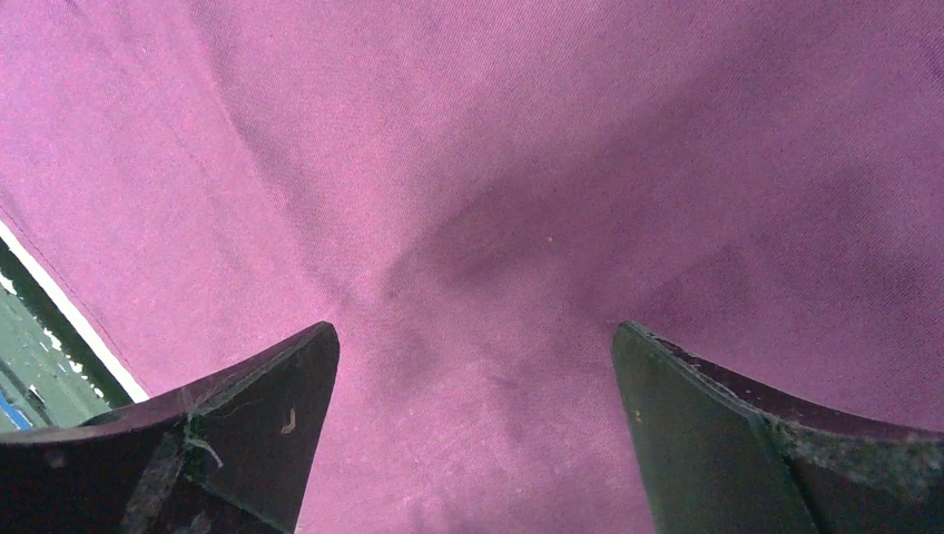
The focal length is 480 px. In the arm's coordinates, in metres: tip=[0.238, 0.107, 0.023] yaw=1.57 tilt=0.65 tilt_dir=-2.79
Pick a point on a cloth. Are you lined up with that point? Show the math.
Cloth: pixel (473, 178)
Where the gripper would land if it went straight down: (487, 311)
Gap right in the image ~ -0.004 m
Gap up in the image ~ 0.046 m
Image right, in the arm's axes = (cos(yaw), sin(yaw)) = (cos(1.57), sin(1.57)) = (0.001, 1.000)
Image up, in the arm's axes = (-sin(yaw), cos(yaw)) = (-1.000, 0.001)
Move = gap right * image right + gap up * image up = -0.004 * (0.001, 1.000) + 0.046 * (-1.000, 0.001) = (-0.046, -0.004) m
Goal = tip + move = (0.238, 0.107) + (-0.046, -0.004) = (0.192, 0.103) m
Length of the move = sqrt((-0.046)**2 + (-0.004)**2) = 0.046 m
Lined up (within 0.02 m)? 0.046 >= 0.02, so no
